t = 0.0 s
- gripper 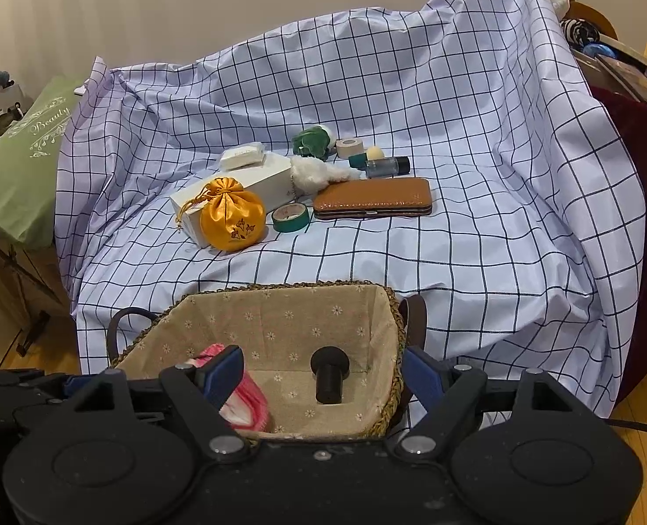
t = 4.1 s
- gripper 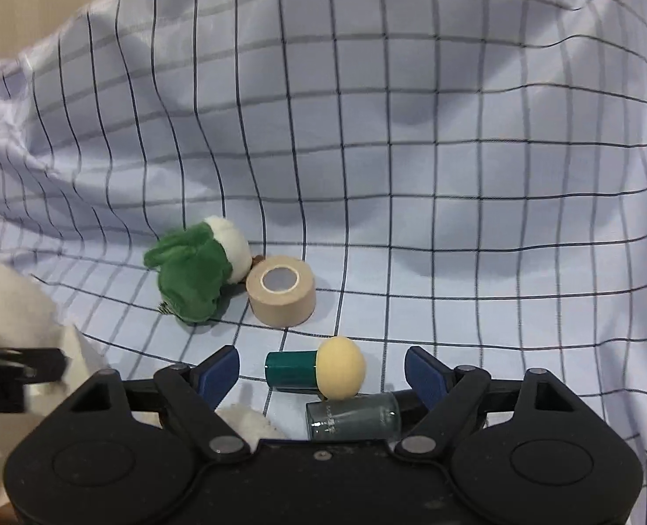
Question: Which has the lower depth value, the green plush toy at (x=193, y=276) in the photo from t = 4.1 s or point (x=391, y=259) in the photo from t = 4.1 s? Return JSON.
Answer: {"estimate": "green plush toy at (x=193, y=276) in the photo from t = 4.1 s"}

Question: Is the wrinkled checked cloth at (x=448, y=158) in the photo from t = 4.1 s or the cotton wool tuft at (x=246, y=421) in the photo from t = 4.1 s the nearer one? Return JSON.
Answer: {"estimate": "cotton wool tuft"}

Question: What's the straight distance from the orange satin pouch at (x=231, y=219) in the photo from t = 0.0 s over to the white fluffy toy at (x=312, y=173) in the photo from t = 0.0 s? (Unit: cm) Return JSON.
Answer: {"estimate_cm": 12.5}

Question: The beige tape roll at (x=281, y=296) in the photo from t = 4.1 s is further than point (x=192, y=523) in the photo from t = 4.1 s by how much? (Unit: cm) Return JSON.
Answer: {"estimate_cm": 17.5}

